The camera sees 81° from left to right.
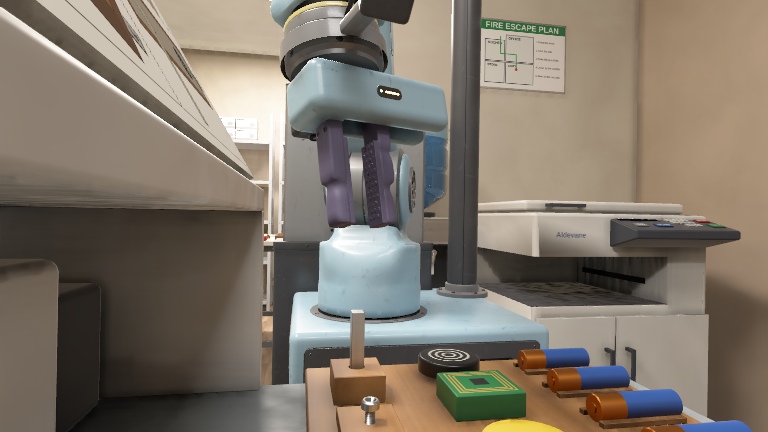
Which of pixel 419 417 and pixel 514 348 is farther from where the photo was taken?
pixel 514 348

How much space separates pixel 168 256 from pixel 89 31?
24.9 centimetres

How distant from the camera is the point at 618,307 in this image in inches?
54.16

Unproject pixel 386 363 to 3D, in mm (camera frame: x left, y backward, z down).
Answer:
(-3, -528, 173)

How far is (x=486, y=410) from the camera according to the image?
0.787 feet

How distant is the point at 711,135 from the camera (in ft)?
5.792

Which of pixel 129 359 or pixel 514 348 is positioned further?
pixel 514 348

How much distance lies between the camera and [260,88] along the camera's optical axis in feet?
16.206

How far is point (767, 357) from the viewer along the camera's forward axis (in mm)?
1539

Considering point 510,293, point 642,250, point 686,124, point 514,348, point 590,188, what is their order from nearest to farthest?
point 514,348, point 642,250, point 510,293, point 686,124, point 590,188

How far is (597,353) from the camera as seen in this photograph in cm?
134.5

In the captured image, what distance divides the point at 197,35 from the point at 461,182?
4513 millimetres

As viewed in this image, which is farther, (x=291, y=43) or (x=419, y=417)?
(x=291, y=43)

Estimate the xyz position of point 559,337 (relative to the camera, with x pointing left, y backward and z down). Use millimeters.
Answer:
(-515, -1322, 356)

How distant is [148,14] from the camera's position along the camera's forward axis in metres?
0.184

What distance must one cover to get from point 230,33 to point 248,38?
182mm

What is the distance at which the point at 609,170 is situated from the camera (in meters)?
2.132

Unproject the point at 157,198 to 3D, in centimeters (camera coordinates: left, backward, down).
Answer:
(4.3, -8.6, -0.3)

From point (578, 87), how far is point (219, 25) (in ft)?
11.257

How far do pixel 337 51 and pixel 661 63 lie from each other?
7.355 feet

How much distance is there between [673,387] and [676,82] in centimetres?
128.1

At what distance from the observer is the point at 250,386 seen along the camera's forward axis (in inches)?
11.81

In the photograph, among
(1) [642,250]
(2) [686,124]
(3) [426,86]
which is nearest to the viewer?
(3) [426,86]
